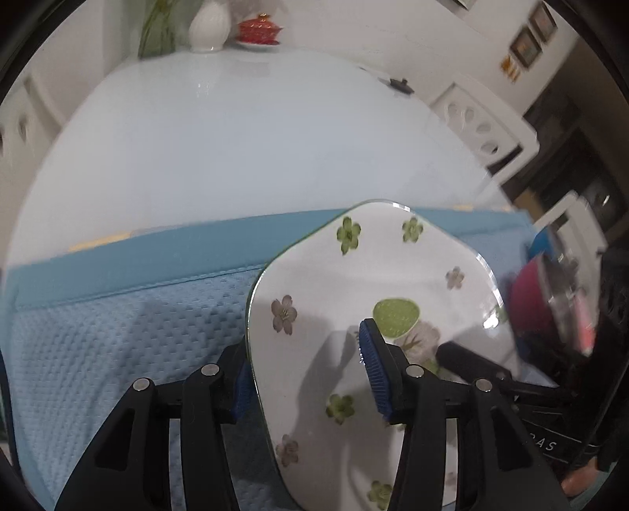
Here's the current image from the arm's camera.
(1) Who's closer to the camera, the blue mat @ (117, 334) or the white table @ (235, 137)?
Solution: blue mat
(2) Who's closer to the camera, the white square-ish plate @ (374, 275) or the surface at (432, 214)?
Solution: white square-ish plate @ (374, 275)
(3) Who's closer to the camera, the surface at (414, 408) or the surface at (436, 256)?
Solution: surface at (414, 408)
